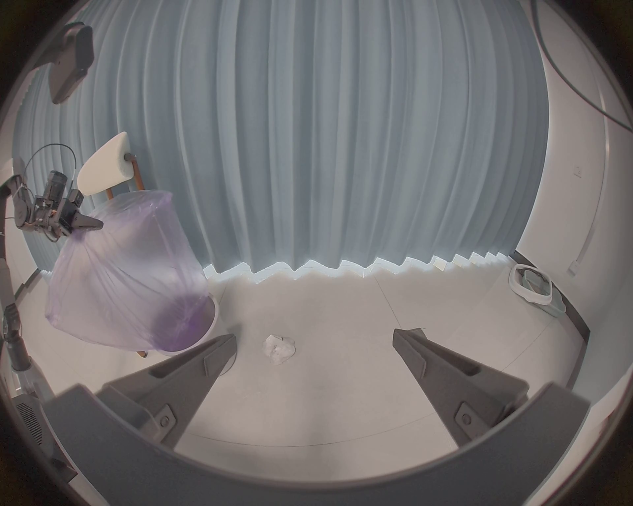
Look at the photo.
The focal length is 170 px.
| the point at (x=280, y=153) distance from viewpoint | 602 millimeters |
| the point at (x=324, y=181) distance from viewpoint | 671 millimeters |
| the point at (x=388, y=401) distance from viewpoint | 379 millimeters |
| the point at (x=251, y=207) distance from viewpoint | 684 millimeters |
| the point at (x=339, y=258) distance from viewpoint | 862 millimeters |
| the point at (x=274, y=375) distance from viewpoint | 465 millimeters |
